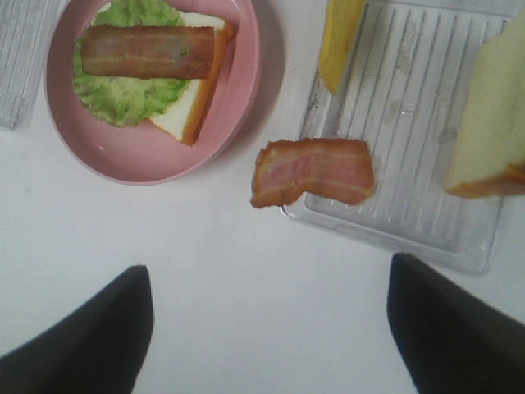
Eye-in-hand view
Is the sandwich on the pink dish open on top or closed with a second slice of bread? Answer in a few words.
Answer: Open on top
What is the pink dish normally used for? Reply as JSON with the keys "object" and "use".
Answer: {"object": "pink dish", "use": "holding or serving food"}
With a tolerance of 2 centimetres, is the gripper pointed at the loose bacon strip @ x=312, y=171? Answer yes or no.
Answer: no
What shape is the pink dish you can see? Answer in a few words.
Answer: Round
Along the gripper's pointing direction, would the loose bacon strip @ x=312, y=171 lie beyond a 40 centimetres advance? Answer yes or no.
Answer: no
